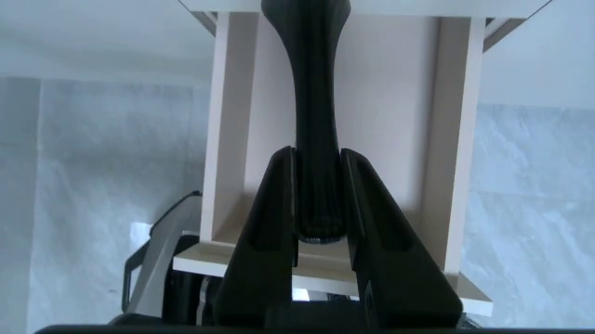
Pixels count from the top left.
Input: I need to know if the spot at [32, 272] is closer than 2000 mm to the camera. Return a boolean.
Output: true
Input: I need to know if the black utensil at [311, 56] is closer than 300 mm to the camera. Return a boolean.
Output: true
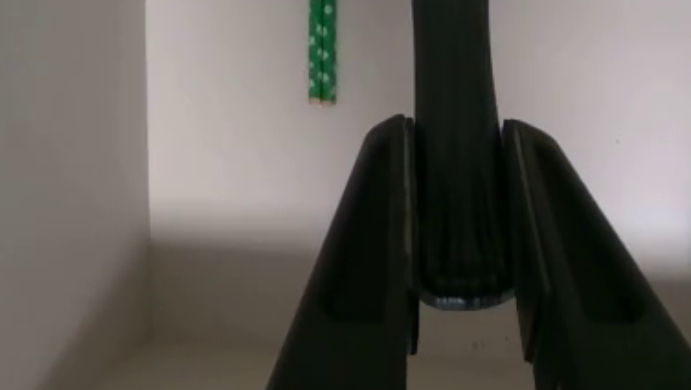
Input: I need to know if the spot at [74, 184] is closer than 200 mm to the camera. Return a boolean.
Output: false
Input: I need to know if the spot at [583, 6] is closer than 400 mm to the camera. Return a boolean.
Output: true
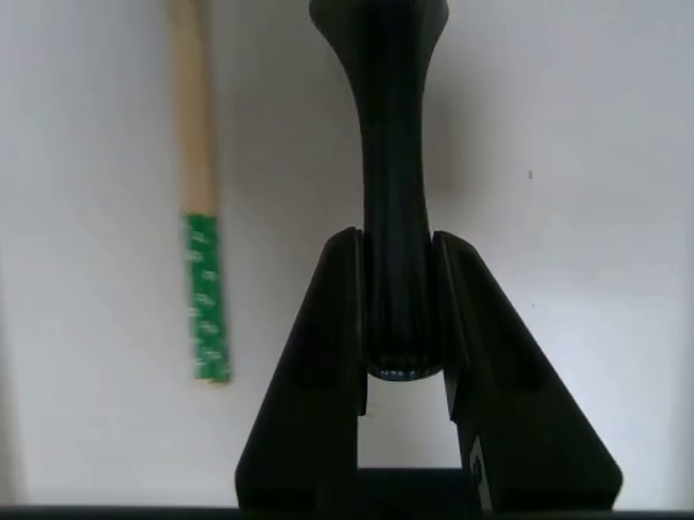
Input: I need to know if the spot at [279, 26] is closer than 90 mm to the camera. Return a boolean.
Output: false
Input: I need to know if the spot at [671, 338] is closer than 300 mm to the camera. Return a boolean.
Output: true
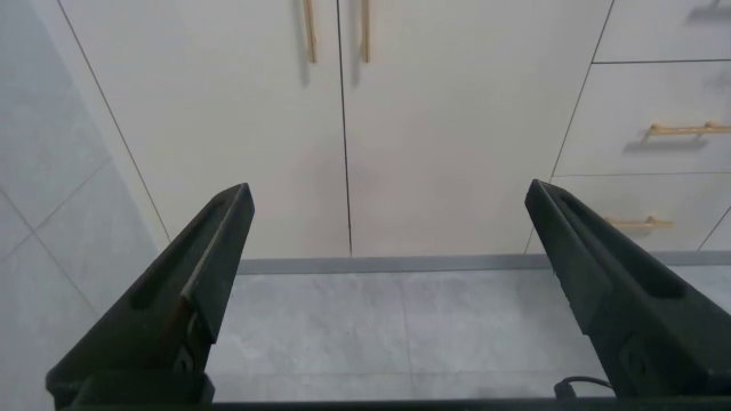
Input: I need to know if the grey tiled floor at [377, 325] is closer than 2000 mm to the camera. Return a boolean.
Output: true
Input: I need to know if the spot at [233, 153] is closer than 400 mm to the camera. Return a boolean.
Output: false
